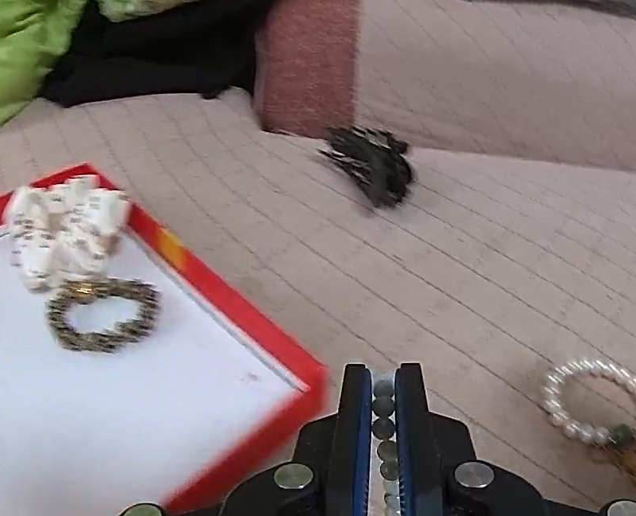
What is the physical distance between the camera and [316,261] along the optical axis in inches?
12.66

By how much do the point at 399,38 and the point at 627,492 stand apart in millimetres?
446

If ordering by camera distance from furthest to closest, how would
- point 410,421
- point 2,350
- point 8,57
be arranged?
1. point 8,57
2. point 2,350
3. point 410,421

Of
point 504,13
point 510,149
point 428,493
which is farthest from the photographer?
point 510,149

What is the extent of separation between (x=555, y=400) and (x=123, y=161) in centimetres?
37.4

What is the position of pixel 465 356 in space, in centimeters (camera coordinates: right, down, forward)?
(8.2, 5.6, 26.2)

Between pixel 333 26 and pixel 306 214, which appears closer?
pixel 306 214

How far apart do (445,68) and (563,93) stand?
144mm

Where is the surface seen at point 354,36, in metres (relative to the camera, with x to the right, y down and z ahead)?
(0.032, -0.226, 0.464)

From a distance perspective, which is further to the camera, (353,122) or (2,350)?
(353,122)

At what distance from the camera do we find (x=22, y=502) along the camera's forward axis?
0.164 metres

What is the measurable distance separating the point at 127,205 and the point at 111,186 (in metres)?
0.042

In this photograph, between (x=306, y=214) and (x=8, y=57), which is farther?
(x=8, y=57)

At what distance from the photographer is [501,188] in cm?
42.6

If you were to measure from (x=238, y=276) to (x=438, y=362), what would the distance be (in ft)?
0.436

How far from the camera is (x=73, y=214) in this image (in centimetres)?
27.4

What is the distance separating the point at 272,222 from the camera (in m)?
0.355

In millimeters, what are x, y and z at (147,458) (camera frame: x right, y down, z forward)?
(-76, 86, 192)

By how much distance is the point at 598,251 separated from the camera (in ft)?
1.151

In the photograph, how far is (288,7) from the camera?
47.5 centimetres

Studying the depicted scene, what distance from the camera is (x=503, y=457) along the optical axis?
21.0 cm

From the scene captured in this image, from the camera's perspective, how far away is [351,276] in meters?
0.312

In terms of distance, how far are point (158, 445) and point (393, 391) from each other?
0.421 ft
